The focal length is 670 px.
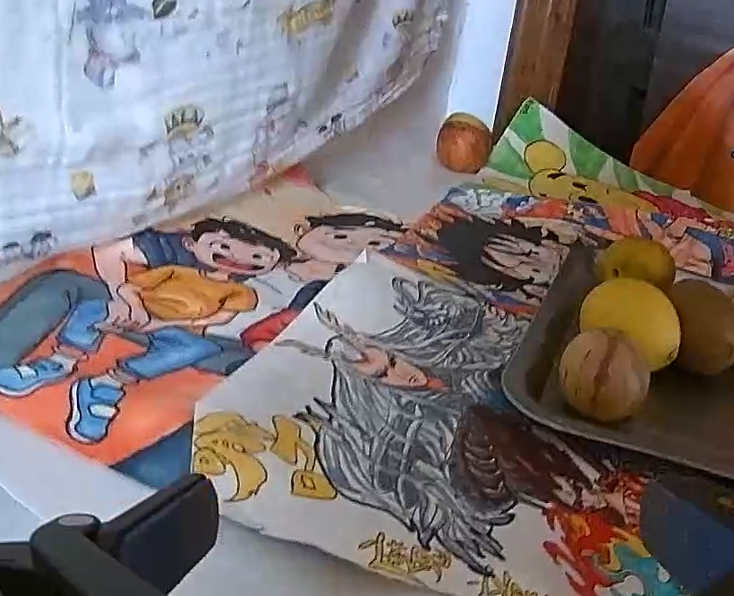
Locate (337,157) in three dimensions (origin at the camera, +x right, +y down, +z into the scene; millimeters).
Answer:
(-30, -136, 633)

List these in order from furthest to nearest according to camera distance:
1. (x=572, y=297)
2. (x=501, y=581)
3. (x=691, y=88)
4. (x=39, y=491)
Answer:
(x=691, y=88), (x=572, y=297), (x=39, y=491), (x=501, y=581)

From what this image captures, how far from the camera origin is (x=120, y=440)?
24.8cm

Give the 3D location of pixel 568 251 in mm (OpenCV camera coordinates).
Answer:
(174, -41, 556)

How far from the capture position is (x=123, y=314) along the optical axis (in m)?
0.336

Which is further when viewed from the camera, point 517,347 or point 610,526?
point 517,347

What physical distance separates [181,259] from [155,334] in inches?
3.86

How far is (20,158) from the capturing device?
28.5cm

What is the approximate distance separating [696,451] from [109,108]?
0.337 m

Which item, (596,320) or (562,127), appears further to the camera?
(562,127)

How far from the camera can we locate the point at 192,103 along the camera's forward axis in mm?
377

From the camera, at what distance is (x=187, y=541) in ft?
0.383

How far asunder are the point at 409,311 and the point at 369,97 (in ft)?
0.916

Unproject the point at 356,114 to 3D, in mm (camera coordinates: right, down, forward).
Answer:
(-11, -163, 576)

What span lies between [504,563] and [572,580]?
0.089 feet

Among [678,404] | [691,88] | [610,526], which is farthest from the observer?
[691,88]

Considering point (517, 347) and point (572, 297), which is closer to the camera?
point (517, 347)

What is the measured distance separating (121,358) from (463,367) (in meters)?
0.174

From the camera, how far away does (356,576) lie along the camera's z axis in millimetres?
200

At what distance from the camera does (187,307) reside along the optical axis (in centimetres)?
36.3

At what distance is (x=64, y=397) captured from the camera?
262mm

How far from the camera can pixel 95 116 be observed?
31.6cm

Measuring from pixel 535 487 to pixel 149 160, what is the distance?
10.56 inches
